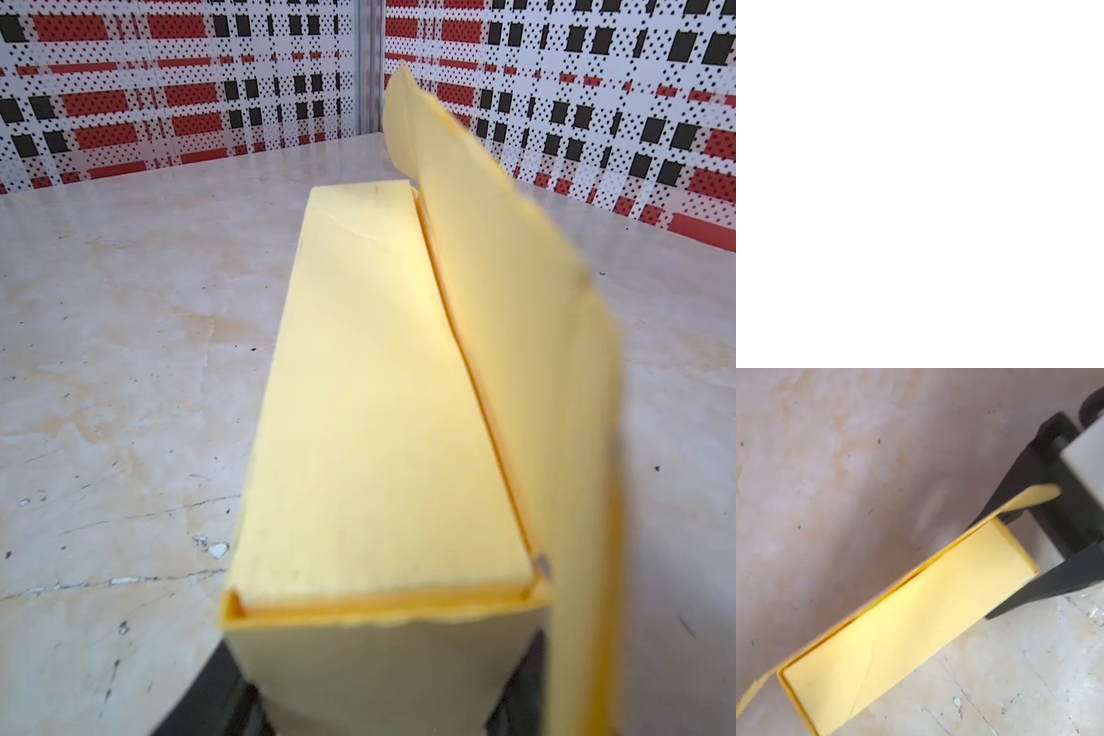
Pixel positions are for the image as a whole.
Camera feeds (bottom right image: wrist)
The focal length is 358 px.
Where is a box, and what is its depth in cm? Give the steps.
Pixel: (902, 627)
Endpoints: (882, 591), (929, 657)
Size in the image = sqrt((929 - 882)^2 + (657 - 591)^2) = 81 px
Physical size ≈ 4.2 cm
Distance = focal length * physical size / size in the image = 358 * 4.2 / 81 = 18.6 cm
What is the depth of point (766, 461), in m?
0.34
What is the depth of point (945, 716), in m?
0.28
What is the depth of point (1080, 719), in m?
0.28
